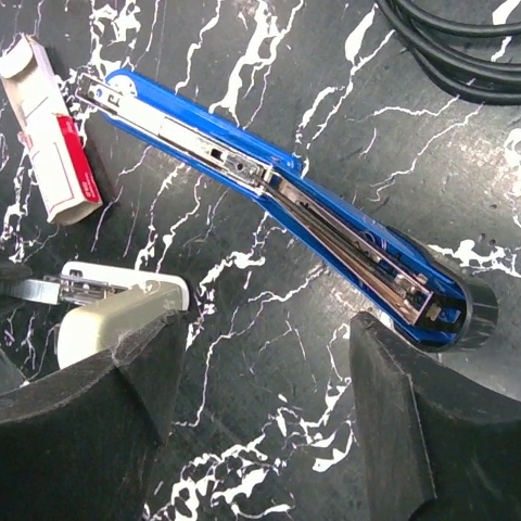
Operator: Need the left-right offset of the blue stapler at [439, 304] wrt the fingertips.
Robot: right by 5.5 cm
